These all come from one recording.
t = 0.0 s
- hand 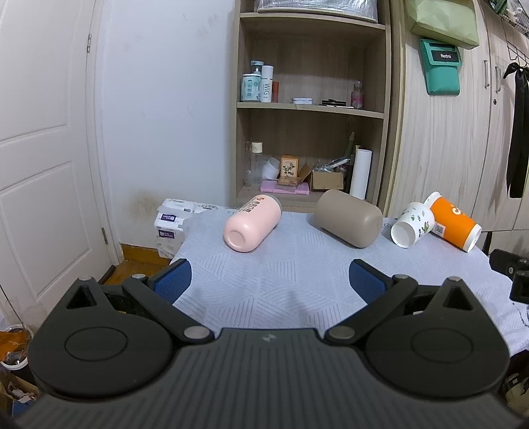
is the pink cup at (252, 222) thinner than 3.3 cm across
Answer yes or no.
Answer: No
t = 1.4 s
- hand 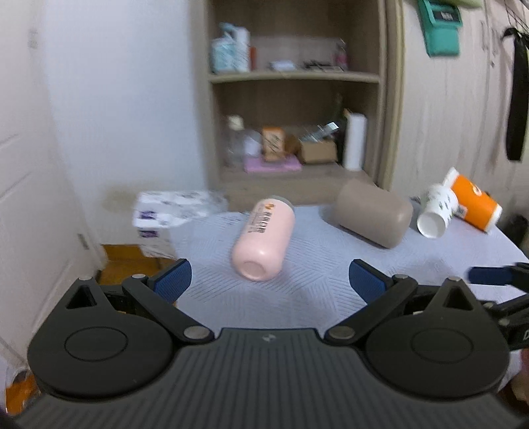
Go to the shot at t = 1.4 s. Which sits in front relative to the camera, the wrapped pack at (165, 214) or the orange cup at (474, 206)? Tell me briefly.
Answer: The orange cup, by the look of it.
